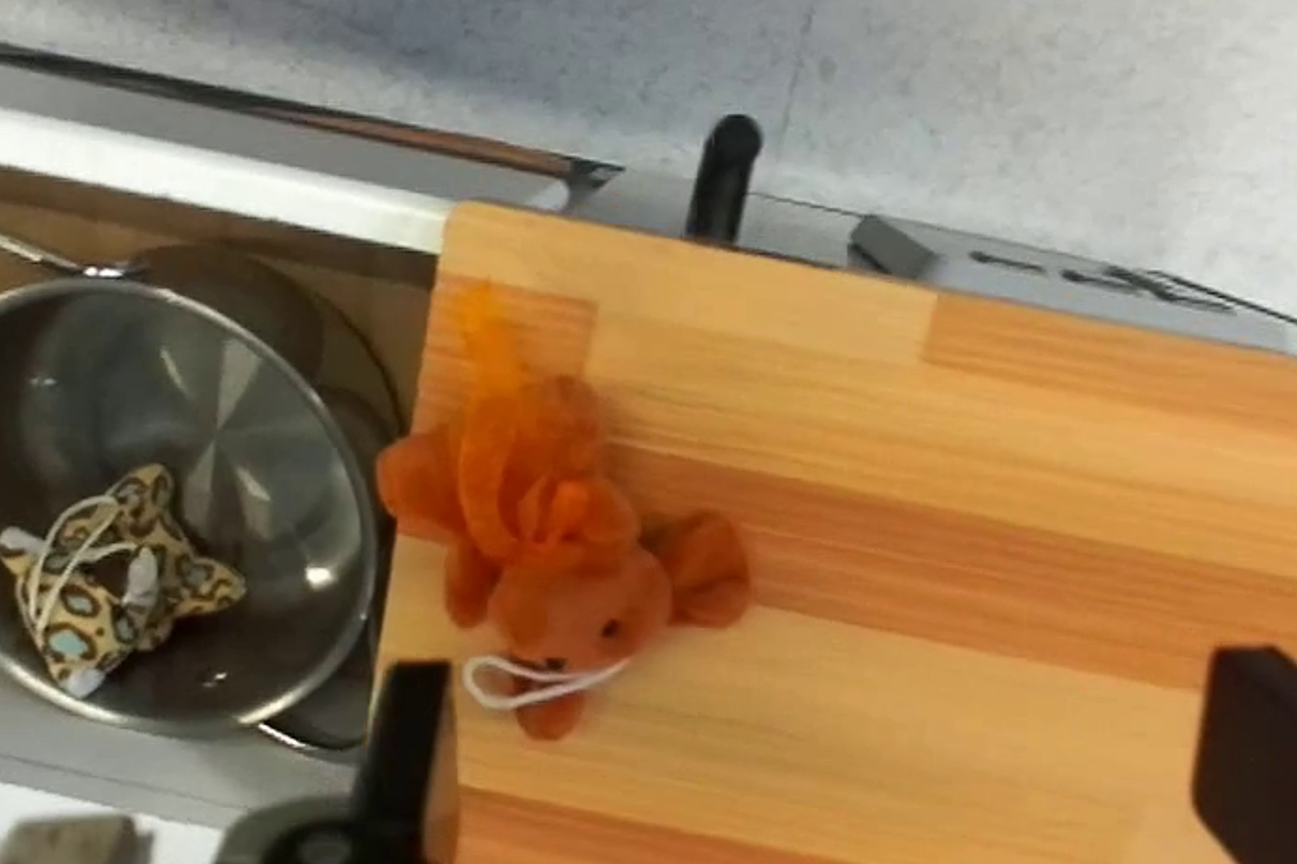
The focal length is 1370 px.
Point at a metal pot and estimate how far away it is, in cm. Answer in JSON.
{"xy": [169, 358], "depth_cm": 41.1}
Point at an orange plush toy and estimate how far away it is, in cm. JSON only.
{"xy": [495, 484], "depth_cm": 30.1}
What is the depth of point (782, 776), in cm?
32.8
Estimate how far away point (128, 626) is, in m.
0.40
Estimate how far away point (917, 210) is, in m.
0.81
